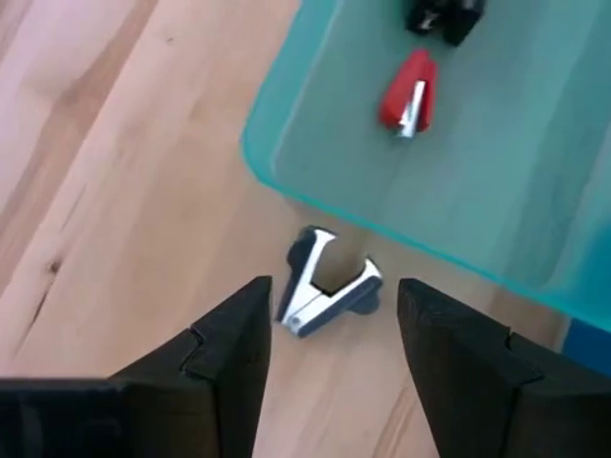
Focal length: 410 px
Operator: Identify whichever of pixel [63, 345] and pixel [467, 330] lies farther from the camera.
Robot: Pixel [63, 345]
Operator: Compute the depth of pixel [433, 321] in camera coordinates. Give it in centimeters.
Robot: 8.4 cm
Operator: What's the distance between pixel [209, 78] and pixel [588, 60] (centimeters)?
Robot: 21.8 cm
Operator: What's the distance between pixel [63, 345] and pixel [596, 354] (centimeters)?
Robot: 27.9 cm
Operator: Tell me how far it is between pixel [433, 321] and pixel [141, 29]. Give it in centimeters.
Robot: 22.1 cm
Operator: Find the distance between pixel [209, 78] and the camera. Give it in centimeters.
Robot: 22.5 cm
